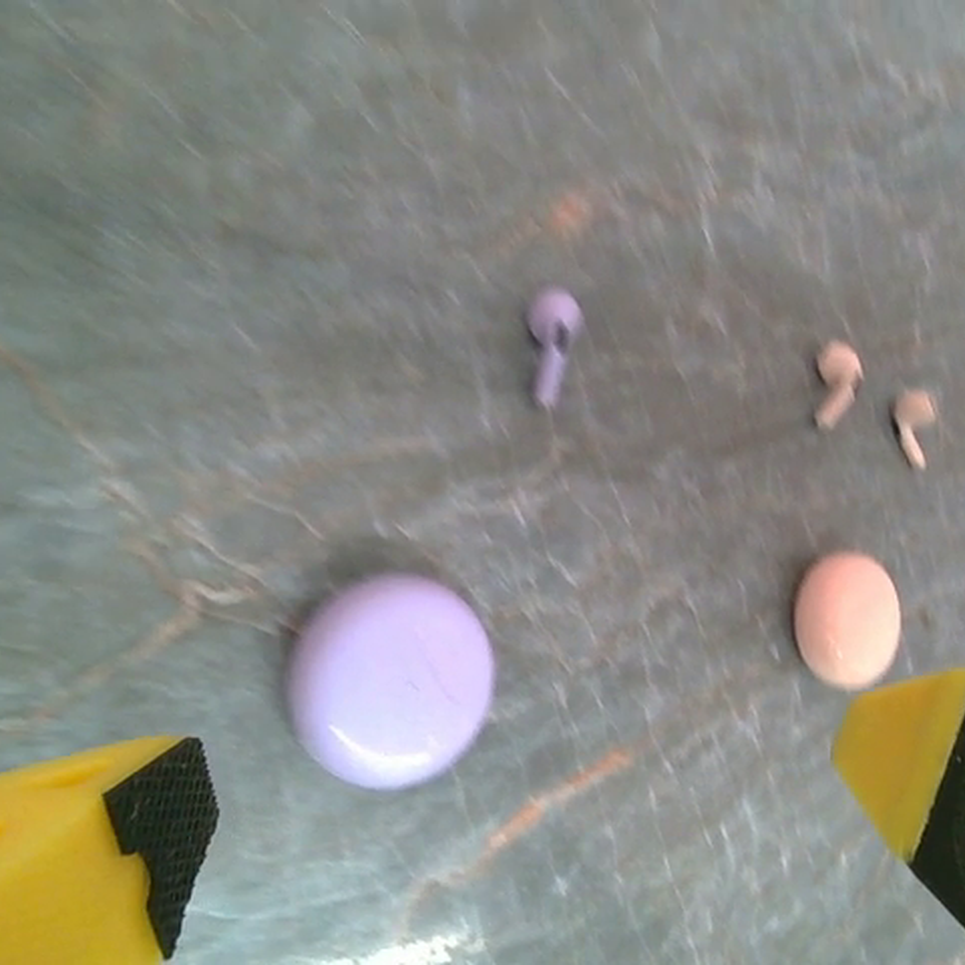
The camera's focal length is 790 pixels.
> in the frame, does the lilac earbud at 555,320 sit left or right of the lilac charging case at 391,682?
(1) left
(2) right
2
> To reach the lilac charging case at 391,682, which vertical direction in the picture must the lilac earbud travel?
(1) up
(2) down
2
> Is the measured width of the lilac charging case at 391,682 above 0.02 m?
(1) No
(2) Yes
2
